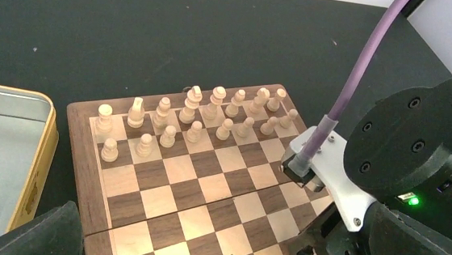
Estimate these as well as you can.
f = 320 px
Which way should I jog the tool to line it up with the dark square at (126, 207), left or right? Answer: Left.
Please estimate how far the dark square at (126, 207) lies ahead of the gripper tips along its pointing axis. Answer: 15.6 cm.
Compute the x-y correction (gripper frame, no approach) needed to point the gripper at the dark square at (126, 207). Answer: 9.6 cm to the left, 13.2 cm down.
